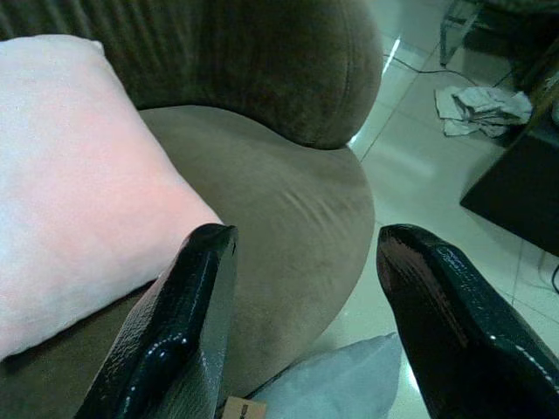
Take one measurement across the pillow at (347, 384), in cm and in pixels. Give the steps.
Real size: about 16.0 cm
Endpoints: (268, 405), (398, 372)
Apparent size = sqrt((398 - 268)^2 + (405 - 372)^2) = 134 px
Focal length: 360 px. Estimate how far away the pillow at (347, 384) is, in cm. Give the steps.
Depth = focal length * real size / apparent size = 360 * 16.0 / 134 = 43.0 cm
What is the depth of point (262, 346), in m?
0.407
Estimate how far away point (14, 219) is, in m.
0.295
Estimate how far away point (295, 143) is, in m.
0.595
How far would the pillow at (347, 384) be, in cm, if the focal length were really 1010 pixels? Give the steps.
Depth = focal length * real size / apparent size = 1010 * 16.0 / 134 = 120.6 cm
